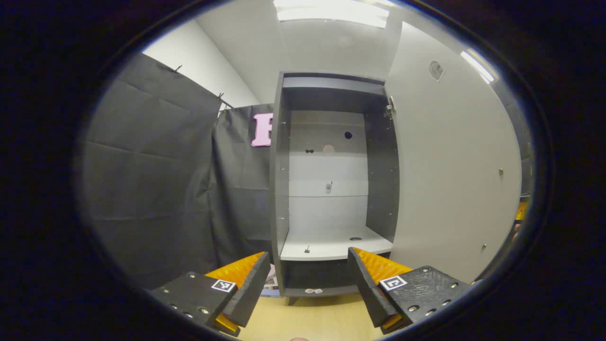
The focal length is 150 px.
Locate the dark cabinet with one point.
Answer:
(279, 189)

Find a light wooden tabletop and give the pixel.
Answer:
(303, 317)

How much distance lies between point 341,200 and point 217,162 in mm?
936

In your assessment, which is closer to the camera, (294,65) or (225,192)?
(225,192)

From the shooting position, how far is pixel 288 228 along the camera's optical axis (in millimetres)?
616

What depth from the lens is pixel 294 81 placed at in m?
0.427

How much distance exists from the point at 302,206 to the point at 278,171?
0.310 metres

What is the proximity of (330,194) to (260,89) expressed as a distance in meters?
2.599

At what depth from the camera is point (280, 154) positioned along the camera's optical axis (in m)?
0.467

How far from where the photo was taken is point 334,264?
1.860 ft

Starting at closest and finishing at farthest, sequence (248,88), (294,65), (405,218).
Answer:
(405,218) → (294,65) → (248,88)

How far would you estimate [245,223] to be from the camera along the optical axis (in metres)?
0.958

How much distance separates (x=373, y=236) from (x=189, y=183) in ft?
3.659

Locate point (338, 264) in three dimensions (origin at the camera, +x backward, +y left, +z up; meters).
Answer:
(-0.564, -0.165, -0.492)

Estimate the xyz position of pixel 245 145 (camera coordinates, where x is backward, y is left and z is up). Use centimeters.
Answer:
(-106.5, 43.4, 21.9)

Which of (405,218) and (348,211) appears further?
(348,211)

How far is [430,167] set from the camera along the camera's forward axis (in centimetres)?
26.5

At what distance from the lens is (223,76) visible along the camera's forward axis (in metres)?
1.377

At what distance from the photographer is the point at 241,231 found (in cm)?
94.7
